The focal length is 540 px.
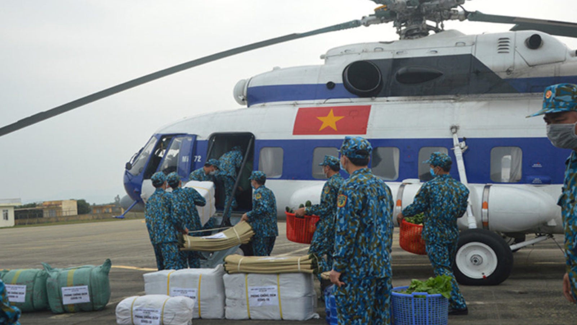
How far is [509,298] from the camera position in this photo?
7.48m

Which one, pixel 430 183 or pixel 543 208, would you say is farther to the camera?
pixel 543 208

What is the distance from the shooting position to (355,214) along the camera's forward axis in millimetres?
4309

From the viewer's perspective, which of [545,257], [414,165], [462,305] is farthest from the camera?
[545,257]

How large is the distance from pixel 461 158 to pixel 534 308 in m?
2.86

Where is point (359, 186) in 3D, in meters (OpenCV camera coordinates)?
(0.57, 0.19, 4.36)

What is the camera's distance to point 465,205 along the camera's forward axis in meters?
6.39

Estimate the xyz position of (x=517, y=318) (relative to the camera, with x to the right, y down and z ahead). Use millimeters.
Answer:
(2668, 1818, 6340)

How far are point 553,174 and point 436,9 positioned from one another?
11.0 ft

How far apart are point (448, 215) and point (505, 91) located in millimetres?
4061

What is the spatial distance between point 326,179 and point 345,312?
561cm

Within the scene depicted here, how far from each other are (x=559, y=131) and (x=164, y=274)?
203 inches

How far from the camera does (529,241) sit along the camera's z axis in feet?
28.7

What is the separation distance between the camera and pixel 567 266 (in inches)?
127

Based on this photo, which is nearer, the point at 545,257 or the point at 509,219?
the point at 509,219

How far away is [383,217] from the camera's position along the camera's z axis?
4449mm

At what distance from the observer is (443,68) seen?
9719 mm

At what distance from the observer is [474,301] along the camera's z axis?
23.9 ft

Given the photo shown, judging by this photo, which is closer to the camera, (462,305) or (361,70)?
(462,305)

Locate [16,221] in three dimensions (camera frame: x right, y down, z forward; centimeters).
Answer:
(-3319, 718, 6625)

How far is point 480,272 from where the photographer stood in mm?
8258

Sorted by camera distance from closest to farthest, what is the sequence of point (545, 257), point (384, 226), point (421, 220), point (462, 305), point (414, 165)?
point (384, 226) < point (462, 305) < point (421, 220) < point (414, 165) < point (545, 257)

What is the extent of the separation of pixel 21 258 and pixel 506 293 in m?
13.9
